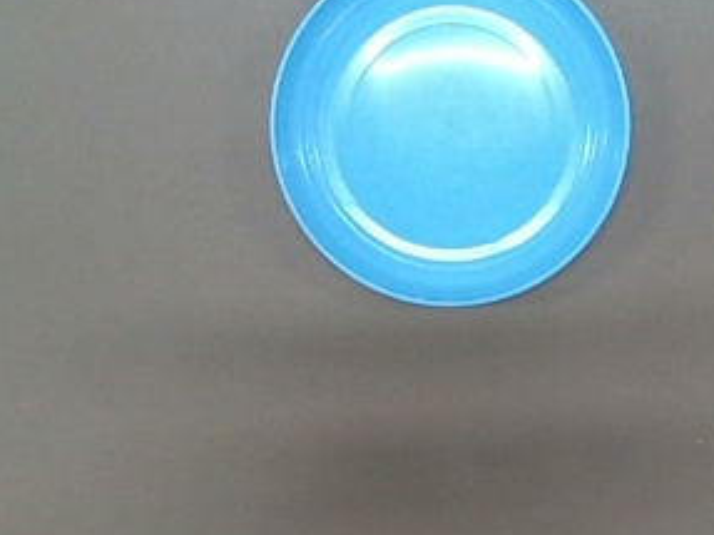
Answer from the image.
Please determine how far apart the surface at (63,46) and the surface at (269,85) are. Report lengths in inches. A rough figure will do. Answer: 5
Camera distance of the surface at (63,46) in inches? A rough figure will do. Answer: 22
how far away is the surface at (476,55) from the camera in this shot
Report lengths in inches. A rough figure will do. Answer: 21
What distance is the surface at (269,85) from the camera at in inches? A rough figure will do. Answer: 22
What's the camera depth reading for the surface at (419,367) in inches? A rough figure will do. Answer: 23
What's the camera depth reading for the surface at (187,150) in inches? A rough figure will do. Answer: 22
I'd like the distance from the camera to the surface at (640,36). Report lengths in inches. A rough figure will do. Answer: 21
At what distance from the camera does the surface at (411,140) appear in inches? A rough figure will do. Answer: 21
